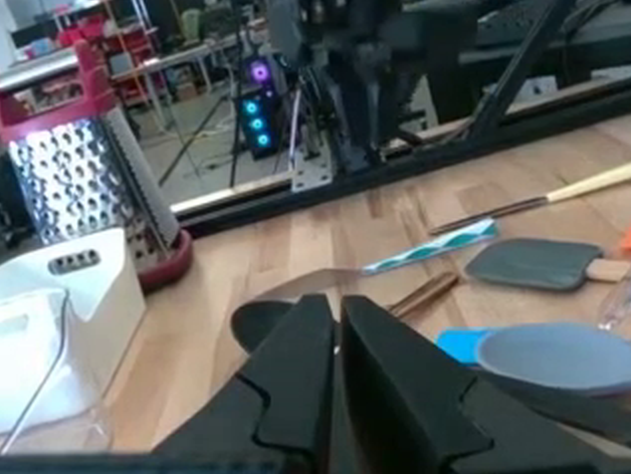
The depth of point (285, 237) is 69.9 centimeters.
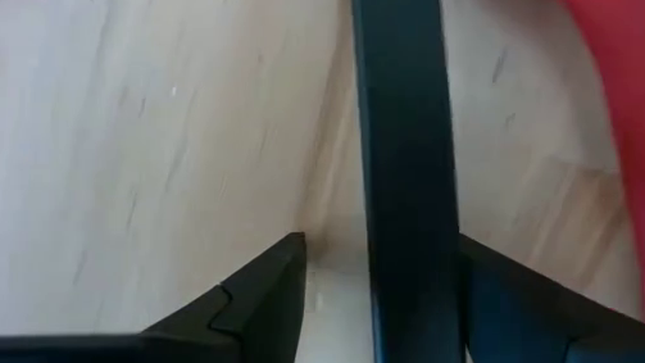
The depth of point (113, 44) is 10.3 centimeters.
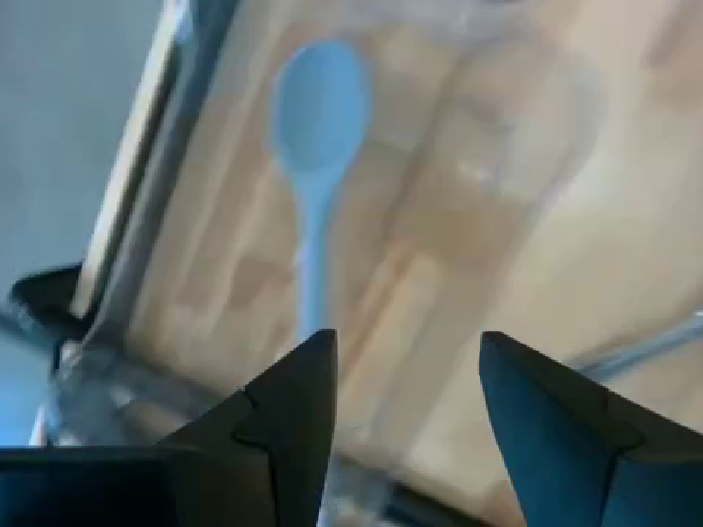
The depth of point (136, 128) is 29.5 centimeters.
